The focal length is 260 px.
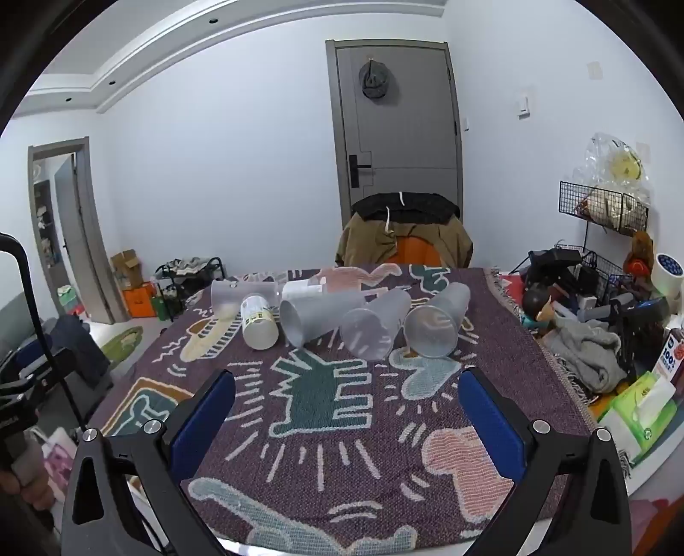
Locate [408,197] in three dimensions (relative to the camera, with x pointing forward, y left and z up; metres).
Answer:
(1.165, -0.297, 0.457)

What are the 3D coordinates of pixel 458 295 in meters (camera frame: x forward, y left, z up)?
(0.444, -0.203, -0.002)

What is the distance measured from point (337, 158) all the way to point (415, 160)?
0.55 meters

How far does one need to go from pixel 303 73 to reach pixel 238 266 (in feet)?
5.28

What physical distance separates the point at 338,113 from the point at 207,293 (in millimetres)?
1512

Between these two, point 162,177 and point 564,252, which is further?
point 162,177

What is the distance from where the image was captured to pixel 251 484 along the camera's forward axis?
221 millimetres

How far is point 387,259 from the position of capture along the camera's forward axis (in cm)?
123.6

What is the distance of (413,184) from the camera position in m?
1.72

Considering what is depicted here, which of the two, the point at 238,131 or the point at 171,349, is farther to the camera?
the point at 238,131

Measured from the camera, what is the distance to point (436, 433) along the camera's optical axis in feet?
0.87

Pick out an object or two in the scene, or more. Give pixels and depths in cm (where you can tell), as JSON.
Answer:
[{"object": "wire rack", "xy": [607, 205]}, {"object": "grey cloth", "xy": [586, 355]}, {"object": "patterned tablecloth", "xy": [325, 428], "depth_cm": 29.5}, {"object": "label", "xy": [257, 321], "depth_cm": 42.8}]

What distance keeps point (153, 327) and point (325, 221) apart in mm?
1882

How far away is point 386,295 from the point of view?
46.7cm

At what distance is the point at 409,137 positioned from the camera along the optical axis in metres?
1.56

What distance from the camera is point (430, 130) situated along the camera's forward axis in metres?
1.52

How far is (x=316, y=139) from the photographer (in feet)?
5.25

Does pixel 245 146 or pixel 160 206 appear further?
pixel 160 206
